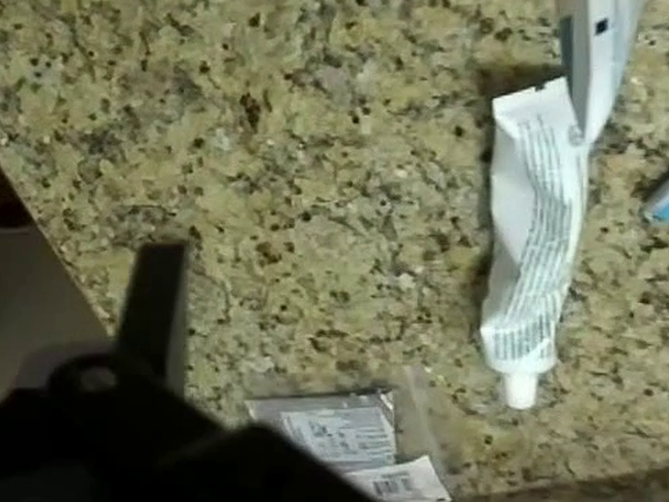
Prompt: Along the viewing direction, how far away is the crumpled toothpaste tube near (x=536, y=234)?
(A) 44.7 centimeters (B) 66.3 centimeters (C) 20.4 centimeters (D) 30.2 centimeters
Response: A

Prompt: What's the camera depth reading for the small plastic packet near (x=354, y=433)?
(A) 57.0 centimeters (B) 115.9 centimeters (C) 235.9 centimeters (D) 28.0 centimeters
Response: A

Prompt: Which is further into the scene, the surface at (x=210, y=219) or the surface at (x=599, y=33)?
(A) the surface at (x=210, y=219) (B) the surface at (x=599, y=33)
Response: A

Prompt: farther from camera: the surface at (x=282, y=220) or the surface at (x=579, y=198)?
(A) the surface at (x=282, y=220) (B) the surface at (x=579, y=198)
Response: A

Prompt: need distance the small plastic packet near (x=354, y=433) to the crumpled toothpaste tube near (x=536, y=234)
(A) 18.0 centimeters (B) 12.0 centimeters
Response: A

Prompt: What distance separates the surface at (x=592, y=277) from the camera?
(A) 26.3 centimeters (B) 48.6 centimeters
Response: B

